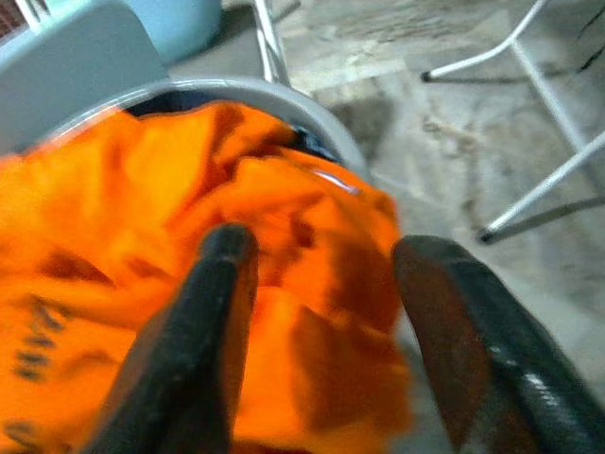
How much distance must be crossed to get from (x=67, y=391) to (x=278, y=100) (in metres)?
0.236

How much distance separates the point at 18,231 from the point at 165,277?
0.084 metres

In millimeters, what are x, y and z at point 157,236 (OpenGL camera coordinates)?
(-68, -3, -175)

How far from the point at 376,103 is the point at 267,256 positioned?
3.420ft

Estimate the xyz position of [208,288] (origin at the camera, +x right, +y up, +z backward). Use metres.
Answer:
(-0.017, -0.010, -0.068)

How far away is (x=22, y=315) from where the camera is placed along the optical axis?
17.1 centimetres

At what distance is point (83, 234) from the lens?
185mm

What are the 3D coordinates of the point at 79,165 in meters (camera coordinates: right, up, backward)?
(-0.119, 0.033, -0.198)

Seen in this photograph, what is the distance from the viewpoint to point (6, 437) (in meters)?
0.156

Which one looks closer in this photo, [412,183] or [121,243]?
[121,243]

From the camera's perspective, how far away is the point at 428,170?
97.1 centimetres

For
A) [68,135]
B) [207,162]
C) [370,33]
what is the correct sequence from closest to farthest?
1. [207,162]
2. [68,135]
3. [370,33]

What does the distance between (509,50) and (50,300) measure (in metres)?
1.327

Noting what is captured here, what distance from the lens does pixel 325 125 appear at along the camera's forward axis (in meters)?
0.282

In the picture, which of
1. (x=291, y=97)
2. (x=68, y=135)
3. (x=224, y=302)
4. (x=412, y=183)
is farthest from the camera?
(x=412, y=183)

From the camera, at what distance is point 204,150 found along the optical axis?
0.188 meters

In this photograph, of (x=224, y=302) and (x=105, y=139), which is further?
(x=105, y=139)

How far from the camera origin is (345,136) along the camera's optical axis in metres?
0.274

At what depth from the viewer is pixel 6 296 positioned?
0.178m

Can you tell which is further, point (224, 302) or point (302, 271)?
point (302, 271)

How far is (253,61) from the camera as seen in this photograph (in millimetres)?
648
